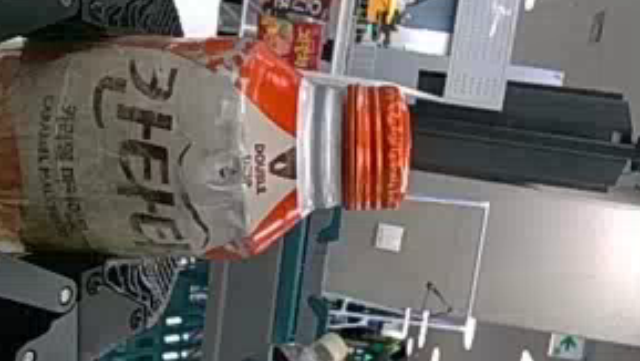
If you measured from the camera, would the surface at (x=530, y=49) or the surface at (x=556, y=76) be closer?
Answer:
the surface at (x=556, y=76)
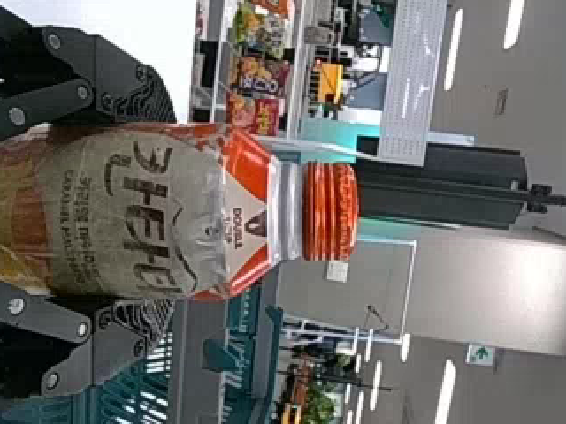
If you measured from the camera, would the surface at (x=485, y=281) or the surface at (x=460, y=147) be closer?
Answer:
the surface at (x=460, y=147)
